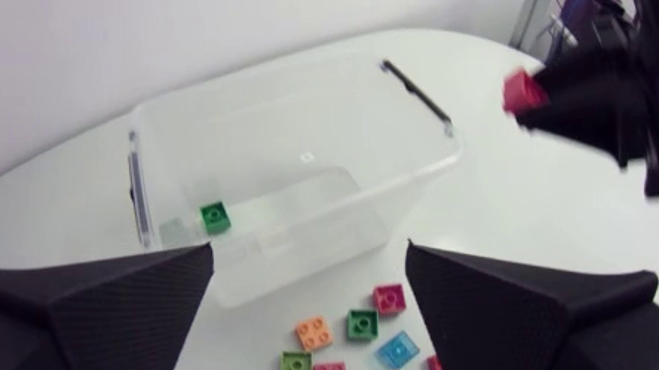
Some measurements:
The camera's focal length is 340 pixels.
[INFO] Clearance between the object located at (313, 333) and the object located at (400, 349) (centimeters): 5
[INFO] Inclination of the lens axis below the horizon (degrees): 53
